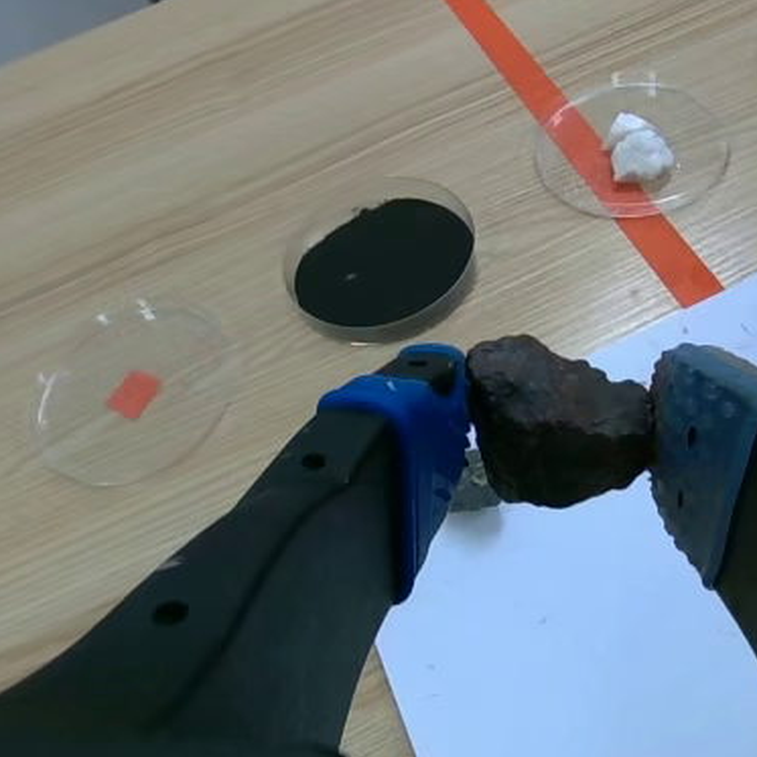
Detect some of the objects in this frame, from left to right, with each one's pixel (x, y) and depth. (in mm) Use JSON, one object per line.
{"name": "clear petri dish", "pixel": [145, 384], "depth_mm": 354}
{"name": "clear petri dish", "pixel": [394, 258], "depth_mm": 367}
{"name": "black powder", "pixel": [394, 258], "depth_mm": 367}
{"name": "blue plastic object", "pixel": [433, 427], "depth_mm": 130}
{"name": "small dark gray rock", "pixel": [473, 492], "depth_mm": 286}
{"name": "clear petri dish", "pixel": [579, 177], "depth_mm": 380}
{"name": "white cotton piece", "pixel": [624, 124], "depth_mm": 376}
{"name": "white cotton piece", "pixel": [642, 157], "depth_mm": 363}

